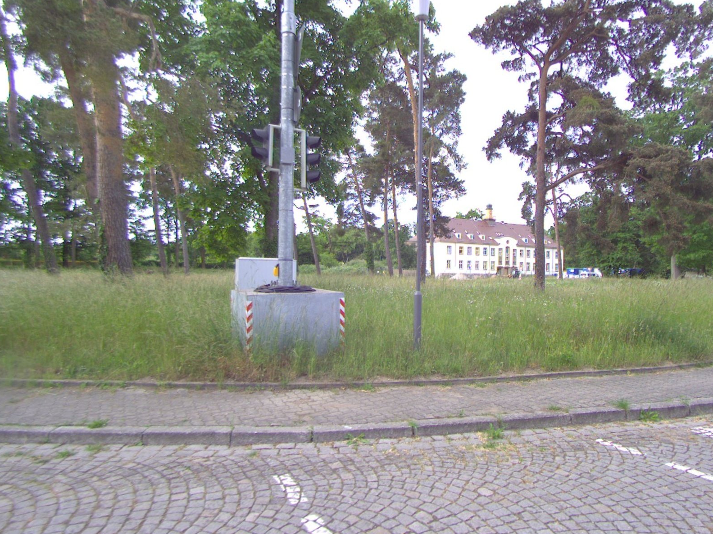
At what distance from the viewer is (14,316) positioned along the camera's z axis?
665 centimetres

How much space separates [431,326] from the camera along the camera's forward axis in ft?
22.9

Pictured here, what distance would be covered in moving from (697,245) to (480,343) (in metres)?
61.3

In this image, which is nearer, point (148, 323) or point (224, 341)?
point (224, 341)

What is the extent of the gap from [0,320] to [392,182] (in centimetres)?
4959

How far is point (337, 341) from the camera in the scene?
636cm

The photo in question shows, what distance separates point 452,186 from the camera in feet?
186

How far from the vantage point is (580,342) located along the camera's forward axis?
6.95 metres

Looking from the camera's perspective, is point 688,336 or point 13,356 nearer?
point 13,356

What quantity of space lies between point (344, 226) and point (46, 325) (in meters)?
57.8

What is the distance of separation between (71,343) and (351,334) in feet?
12.8

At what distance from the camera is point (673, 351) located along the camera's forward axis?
693cm

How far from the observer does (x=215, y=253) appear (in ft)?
66.7

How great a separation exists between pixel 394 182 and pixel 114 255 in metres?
42.2

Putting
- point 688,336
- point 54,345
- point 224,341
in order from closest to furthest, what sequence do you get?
point 224,341, point 54,345, point 688,336

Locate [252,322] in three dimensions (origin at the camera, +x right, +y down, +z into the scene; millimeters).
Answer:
(-1353, 708, 5924)

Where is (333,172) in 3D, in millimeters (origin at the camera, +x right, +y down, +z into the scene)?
(-1095, -4360, 21353)

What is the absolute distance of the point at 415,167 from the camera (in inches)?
246

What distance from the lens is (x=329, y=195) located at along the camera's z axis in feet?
66.6

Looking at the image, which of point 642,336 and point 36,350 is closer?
point 36,350

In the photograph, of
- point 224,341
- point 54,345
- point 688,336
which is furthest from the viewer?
point 688,336

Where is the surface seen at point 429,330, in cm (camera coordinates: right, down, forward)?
(108, 90, 646)

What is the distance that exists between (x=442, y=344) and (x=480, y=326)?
29.8 inches
